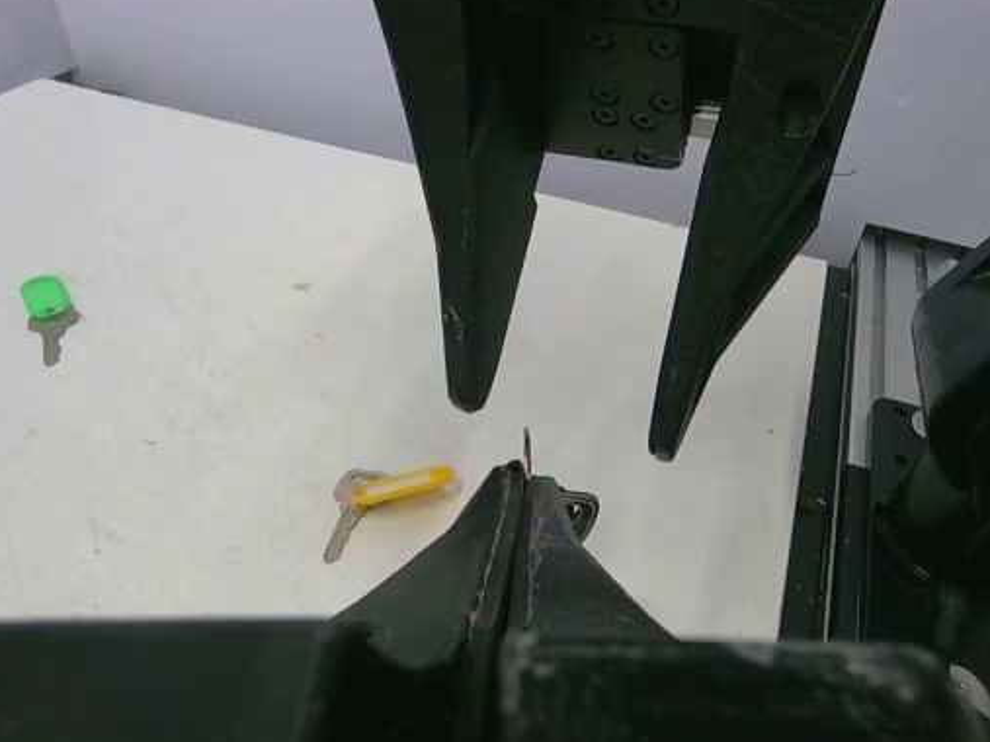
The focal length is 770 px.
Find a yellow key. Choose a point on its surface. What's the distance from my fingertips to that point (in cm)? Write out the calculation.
Where the fingertips would meet: pixel (524, 489), depth ≈ 14.9 cm
Yellow key: pixel (430, 479), depth ≈ 35.8 cm
Ahead = object depth - fingertip depth = 35.8 - 14.9 = 20.9 cm
Right of the fingertips ≈ -5.1 cm
Down from the fingertips ≈ 1.9 cm
Total distance = √(ahead² + right² + down²) = √(20.9² + (-5.1)² + 1.9²) = 21.6 cm
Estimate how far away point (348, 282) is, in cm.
49.2
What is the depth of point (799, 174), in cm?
15.5
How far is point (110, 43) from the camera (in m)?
0.70
